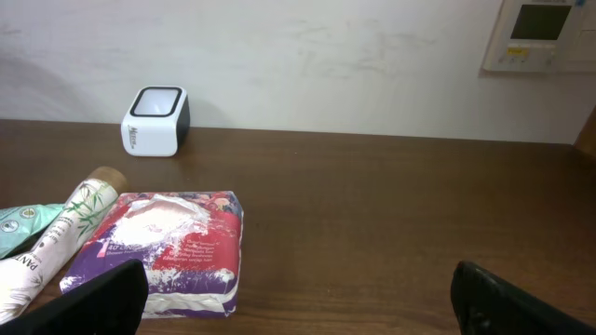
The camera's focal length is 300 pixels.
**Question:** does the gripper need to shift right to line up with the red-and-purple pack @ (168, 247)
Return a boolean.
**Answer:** False

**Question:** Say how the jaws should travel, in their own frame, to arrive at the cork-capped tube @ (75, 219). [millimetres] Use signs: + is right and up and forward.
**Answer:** [-227, -106, 184]

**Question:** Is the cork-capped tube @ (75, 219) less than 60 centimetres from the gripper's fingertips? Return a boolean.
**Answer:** True

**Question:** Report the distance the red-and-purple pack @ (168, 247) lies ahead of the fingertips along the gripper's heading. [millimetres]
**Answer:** 129

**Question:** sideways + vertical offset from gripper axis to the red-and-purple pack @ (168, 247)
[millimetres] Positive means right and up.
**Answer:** [-107, -95]

